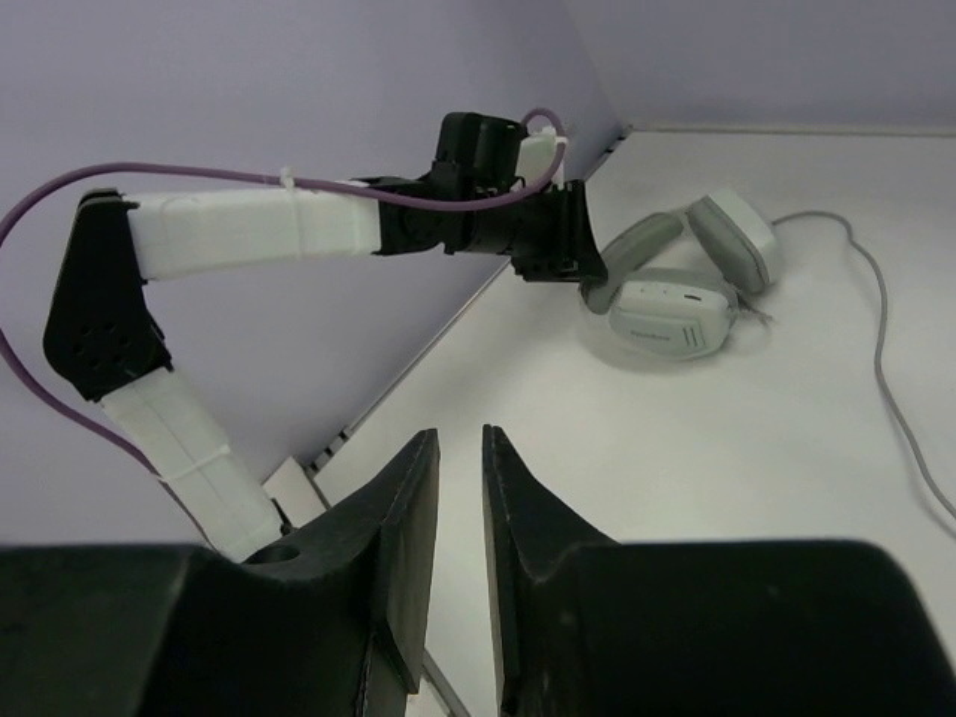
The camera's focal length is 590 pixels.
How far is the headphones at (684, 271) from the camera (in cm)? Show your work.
Actual size ≈ 16.8 cm
Edges: (627, 339), (744, 200)
Size in the image = sqrt((744 - 627)^2 + (339 - 200)^2) = 182 px
Depth = focal length * actual size / size in the image = 590 * 16.8 / 182 = 54.5 cm
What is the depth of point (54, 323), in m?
0.370
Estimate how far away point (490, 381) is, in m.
0.715
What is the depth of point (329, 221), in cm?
44.2
